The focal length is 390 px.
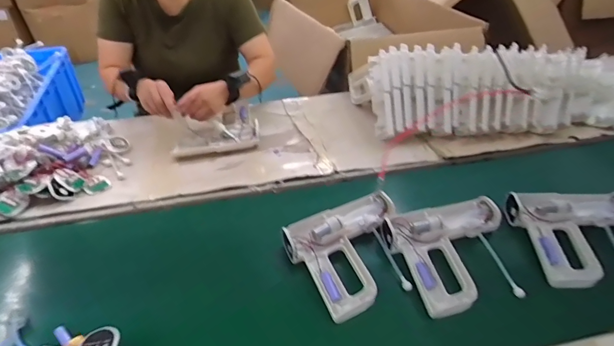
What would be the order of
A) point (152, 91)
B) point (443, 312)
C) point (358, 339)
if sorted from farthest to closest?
point (152, 91) > point (358, 339) > point (443, 312)

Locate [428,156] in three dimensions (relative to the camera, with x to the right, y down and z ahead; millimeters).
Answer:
(281, -39, 915)

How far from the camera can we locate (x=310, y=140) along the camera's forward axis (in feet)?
3.155

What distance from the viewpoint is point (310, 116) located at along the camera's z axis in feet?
3.403

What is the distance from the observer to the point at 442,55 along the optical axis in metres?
0.965

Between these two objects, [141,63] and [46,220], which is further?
[141,63]

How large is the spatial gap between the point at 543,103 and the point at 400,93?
0.334 meters

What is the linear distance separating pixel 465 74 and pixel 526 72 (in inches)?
6.43

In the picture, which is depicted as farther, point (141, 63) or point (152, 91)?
point (141, 63)

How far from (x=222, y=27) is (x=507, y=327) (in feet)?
3.112

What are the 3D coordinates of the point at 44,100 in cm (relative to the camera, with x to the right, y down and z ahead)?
(-82.3, -22.7, 119.2)

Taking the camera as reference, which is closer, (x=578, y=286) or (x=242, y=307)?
(x=578, y=286)

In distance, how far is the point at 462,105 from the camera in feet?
3.119

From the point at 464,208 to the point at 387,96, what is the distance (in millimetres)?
322

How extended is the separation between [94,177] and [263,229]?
402mm

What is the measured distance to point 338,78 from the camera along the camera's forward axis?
1.248 meters

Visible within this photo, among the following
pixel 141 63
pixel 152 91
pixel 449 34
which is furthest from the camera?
pixel 449 34

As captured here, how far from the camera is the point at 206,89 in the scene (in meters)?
0.909

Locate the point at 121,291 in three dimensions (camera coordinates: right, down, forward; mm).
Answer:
(-336, 213, 708)

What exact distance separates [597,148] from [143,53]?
114.9cm

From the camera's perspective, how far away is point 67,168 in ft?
2.743

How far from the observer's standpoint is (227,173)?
2.837 feet

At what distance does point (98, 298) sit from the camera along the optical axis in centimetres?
68.9
